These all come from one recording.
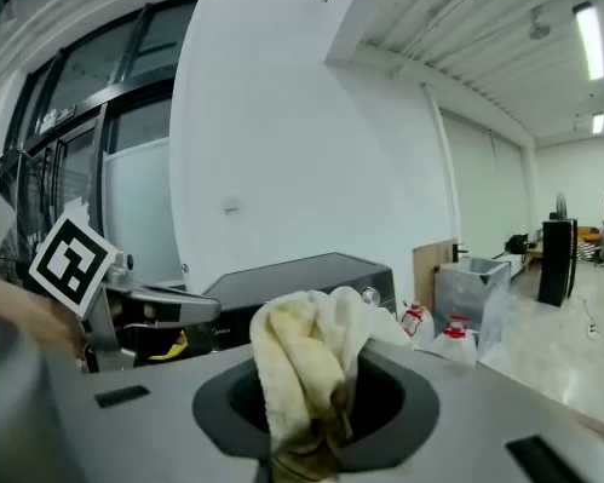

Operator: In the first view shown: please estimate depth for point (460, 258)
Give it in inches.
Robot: I'd say 53.5 in.
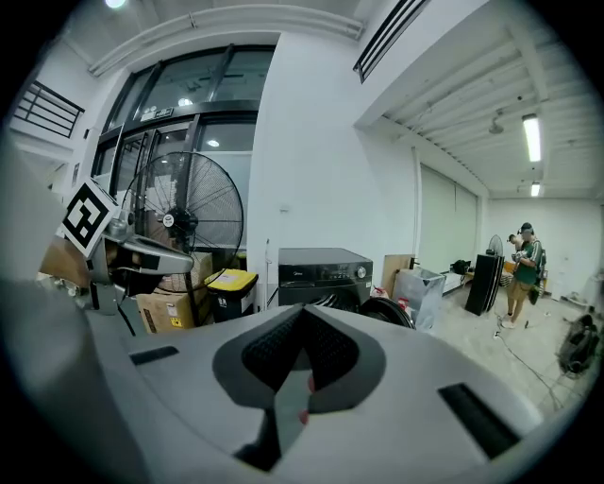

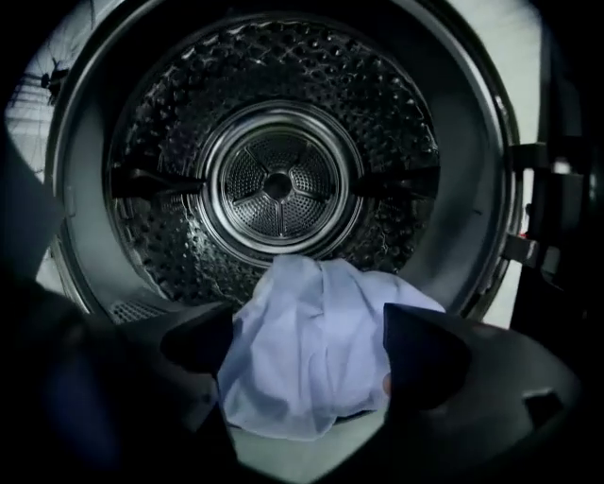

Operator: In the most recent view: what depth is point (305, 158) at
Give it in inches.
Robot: Roughly 18.4 in from the viewpoint.
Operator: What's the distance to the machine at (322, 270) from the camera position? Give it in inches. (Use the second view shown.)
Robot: It's about 30.0 in away.
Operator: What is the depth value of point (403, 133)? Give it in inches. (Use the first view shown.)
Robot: Point (403, 133) sits about 51.6 in away.
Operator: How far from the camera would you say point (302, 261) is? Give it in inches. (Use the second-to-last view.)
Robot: 31.7 in or so.
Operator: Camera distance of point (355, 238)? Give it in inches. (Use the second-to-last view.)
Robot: Around 63.7 in.
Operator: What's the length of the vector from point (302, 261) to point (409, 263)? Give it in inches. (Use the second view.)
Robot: ~73.2 in
